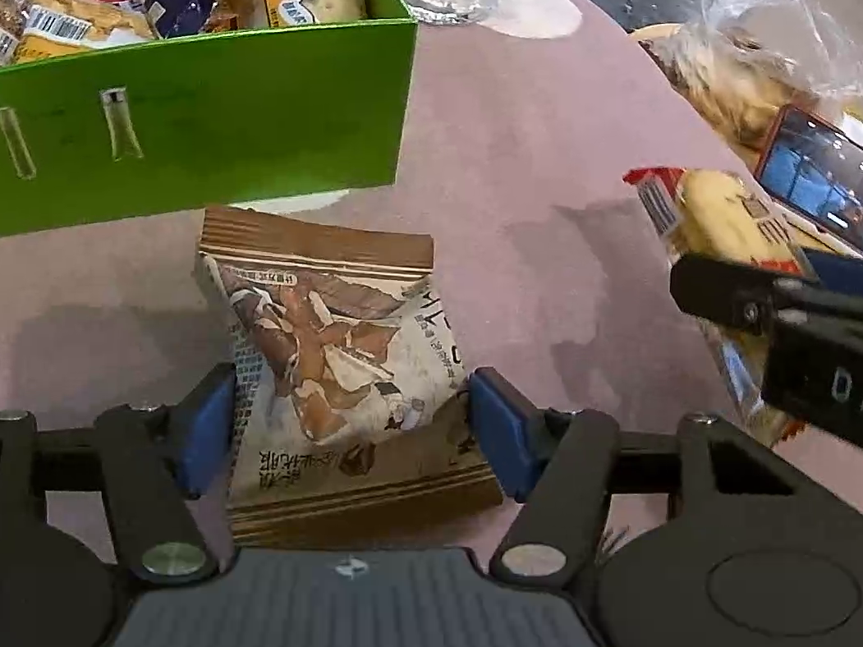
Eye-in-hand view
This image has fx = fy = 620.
Taking the green box at x=167, y=125 as the fixed target, in which direction, right or left, must the phone travel within the frame? left
Locate the brown nut packet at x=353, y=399 first; is the phone on its left or right side in the image? right
The phone stays put; to reach it, must the brown nut packet move farther from the camera or closer to it? farther
Estimate the width of the brown nut packet: is it above 0.042 m? Answer yes or no. Yes.
Camera-relative depth: does the green box at x=167, y=125 move closer or farther to get to the phone? farther
In the image, does the brown nut packet appear up or down from the phone? down
